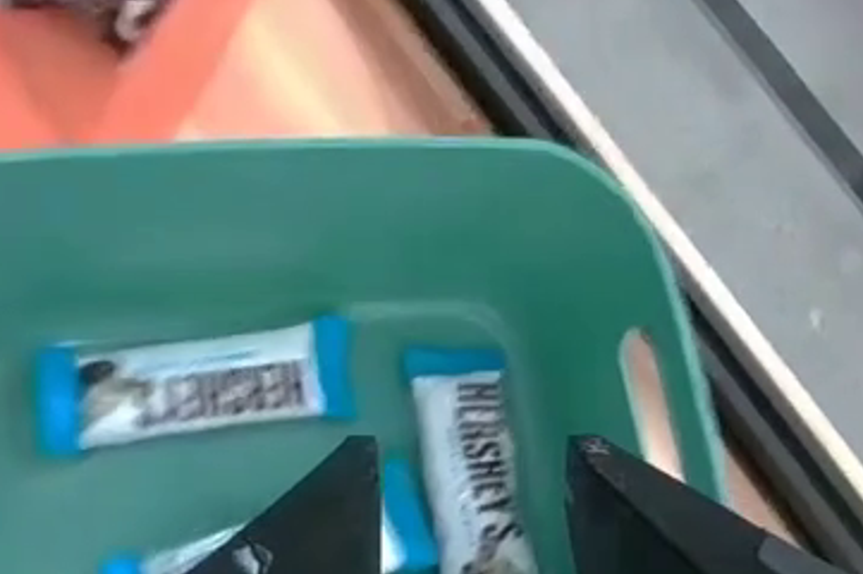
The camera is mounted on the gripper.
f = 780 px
Q1. How far is the teal bin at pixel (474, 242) from the end of the gripper fingers? Reply in plain English.
A1. approx 5.4 in

